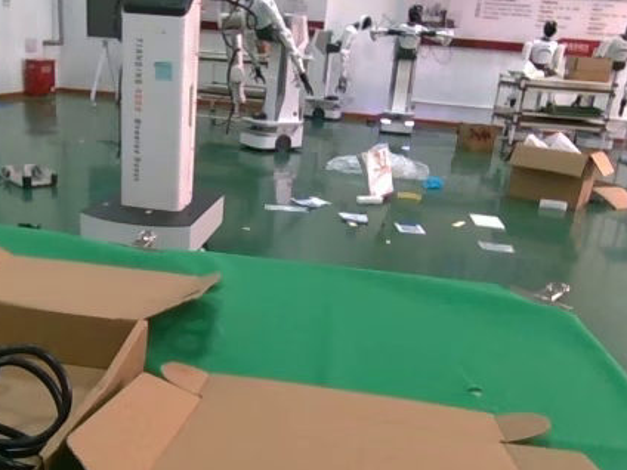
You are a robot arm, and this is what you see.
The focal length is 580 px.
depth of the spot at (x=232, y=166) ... 4.88 m
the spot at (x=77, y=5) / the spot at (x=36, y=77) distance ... 1.01 m
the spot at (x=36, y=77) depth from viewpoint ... 6.59 m
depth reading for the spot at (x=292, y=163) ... 5.22 m
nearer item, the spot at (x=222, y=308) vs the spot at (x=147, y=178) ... the spot at (x=222, y=308)
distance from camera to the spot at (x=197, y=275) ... 0.71 m
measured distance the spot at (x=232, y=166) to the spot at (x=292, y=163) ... 0.60 m
